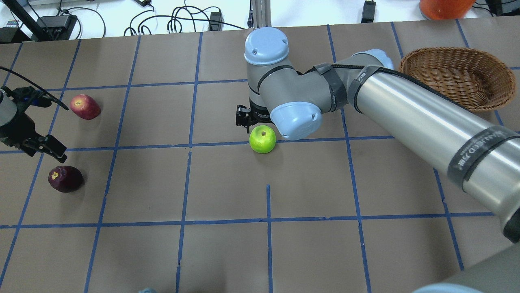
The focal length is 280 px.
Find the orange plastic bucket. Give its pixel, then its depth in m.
(431, 9), 1.118 m
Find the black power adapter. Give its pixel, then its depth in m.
(217, 16), 1.197 m
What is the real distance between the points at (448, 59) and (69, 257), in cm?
128.7
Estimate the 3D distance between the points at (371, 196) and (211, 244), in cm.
46.5
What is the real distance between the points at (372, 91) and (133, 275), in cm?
73.2
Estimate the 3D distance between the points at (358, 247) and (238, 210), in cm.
33.4
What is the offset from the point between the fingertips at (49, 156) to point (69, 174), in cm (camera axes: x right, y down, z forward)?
0.9, 5.4, 6.3
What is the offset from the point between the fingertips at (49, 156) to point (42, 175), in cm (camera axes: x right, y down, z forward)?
-12.8, 6.4, 14.1
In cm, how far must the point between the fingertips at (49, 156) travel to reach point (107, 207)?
20.5
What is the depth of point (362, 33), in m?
1.042
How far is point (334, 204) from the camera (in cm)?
79.7
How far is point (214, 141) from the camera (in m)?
0.898
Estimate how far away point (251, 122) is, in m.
0.701
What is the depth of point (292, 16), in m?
1.210
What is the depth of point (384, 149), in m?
0.856
